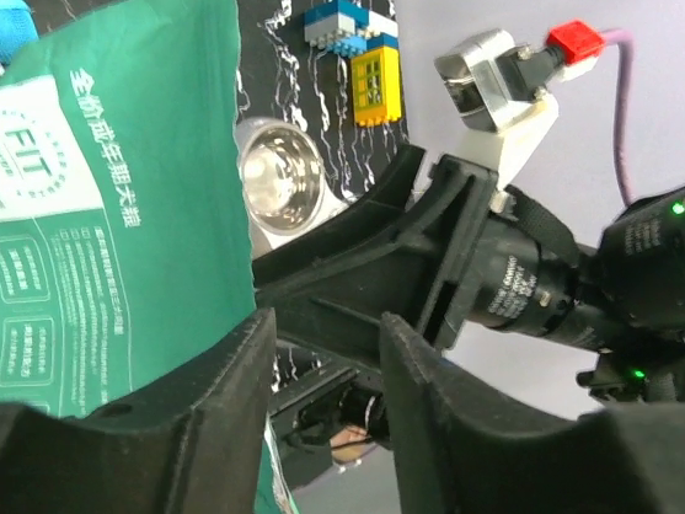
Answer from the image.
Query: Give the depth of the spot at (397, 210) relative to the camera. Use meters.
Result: The camera is 0.263 m from the spot at (397, 210).
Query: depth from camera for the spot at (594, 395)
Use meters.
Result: The spot at (594, 395) sits about 0.269 m away.
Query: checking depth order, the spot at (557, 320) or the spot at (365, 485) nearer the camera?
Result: The spot at (557, 320) sits closer.
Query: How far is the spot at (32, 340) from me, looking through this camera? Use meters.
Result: About 0.215 m from the camera.
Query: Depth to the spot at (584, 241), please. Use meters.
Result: It's 0.740 m away.
